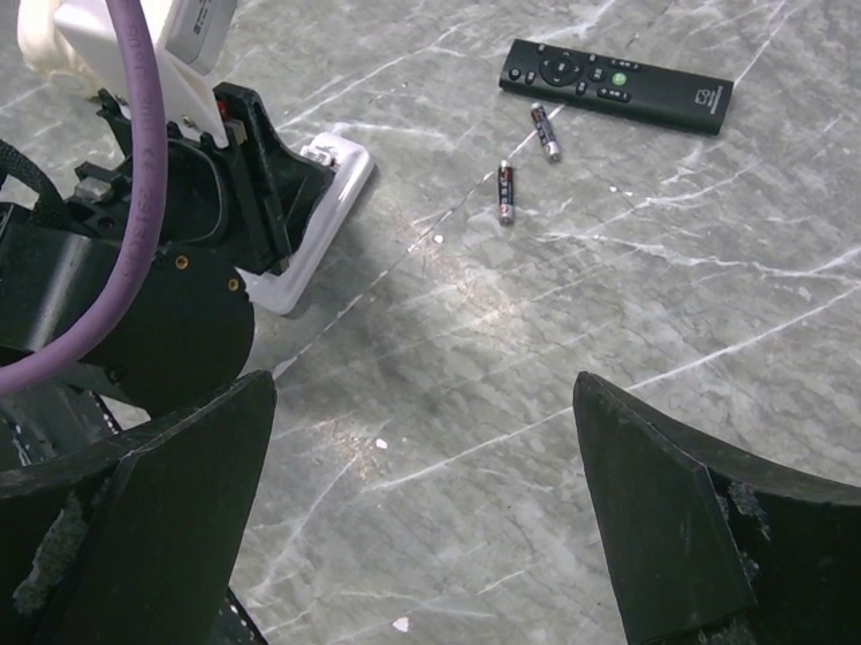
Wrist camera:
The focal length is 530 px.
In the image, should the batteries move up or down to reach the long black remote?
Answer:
Up
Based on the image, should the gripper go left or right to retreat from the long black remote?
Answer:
Left
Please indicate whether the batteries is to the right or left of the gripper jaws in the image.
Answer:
Right
